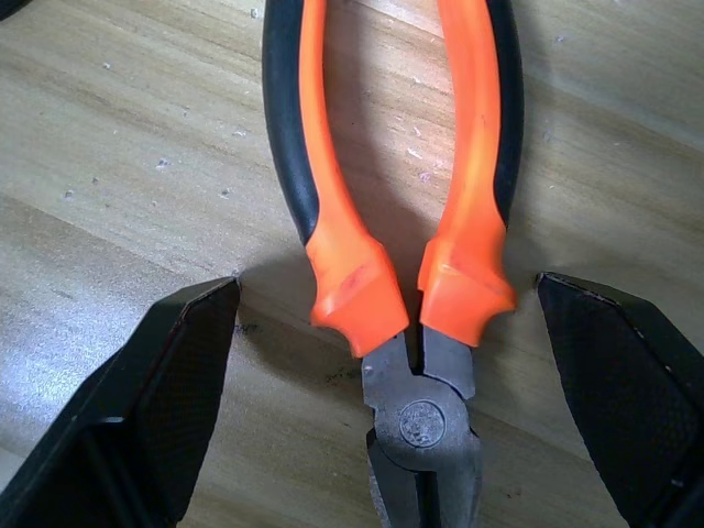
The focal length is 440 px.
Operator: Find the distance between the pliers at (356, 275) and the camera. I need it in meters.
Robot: 0.084 m
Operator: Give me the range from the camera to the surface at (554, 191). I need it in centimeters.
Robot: 10.4 cm
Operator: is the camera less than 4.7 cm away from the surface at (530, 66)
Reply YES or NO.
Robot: NO
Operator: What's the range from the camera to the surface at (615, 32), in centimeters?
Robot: 10.6 cm
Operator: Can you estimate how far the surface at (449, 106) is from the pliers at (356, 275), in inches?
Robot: 2.0 in
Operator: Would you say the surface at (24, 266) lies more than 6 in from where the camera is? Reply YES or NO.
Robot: NO
